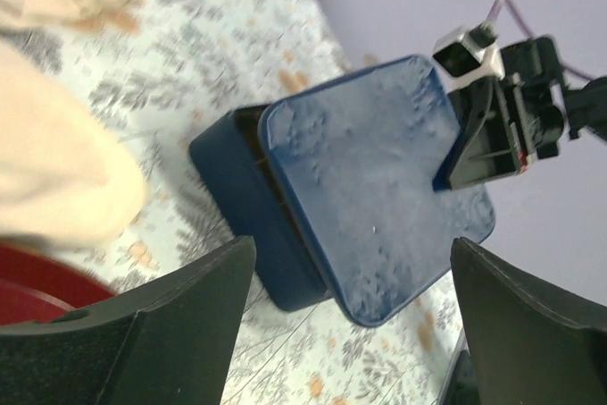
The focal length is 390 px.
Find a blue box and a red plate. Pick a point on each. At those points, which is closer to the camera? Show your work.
Blue box: pixel (319, 163), depth: about 28.0 cm
Red plate: pixel (32, 289), depth: about 20.1 cm
Compare the depths: 20.1 < 28.0
Answer: red plate
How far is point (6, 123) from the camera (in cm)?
19.6
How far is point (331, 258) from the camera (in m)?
0.277
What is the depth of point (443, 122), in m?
0.355
